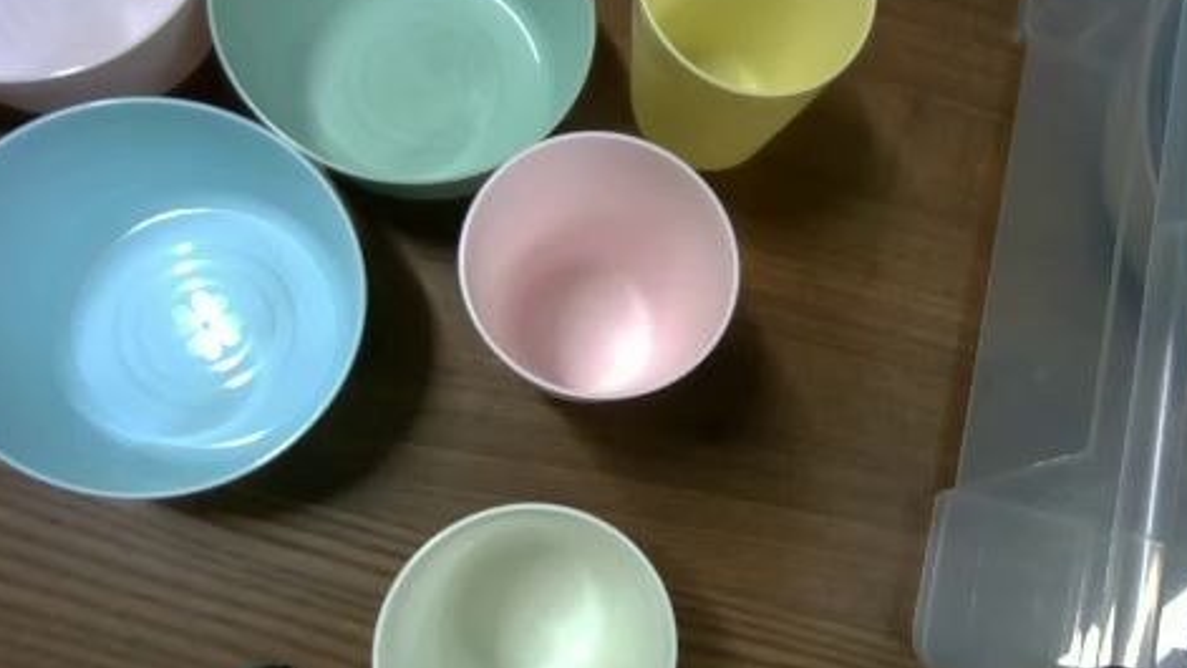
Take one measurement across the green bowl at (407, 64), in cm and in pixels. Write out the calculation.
Physical size ≈ 11.1 cm
Edges: (233, 79), (583, 79)
Size in the image = 583 - 233 = 350 px
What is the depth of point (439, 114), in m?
0.303
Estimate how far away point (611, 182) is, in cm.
25.1
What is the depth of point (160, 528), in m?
0.269
